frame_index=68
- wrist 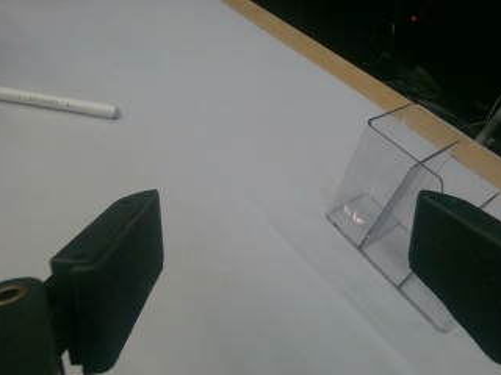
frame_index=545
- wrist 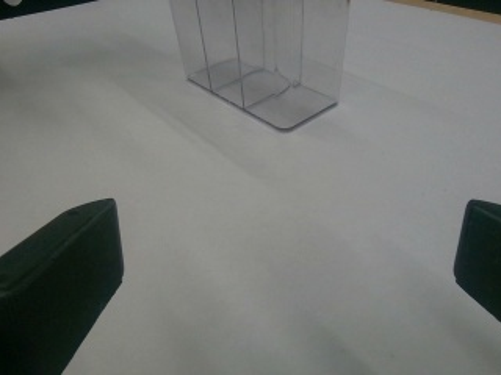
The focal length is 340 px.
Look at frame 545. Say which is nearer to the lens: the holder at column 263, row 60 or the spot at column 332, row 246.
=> The spot at column 332, row 246
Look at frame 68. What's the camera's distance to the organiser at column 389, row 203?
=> 0.232 metres
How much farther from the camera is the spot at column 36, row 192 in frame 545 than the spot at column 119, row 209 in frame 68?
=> 0.117 metres
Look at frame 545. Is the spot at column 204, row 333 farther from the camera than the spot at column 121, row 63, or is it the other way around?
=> The spot at column 121, row 63
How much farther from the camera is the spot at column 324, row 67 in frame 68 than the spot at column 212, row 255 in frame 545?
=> 0.381 metres
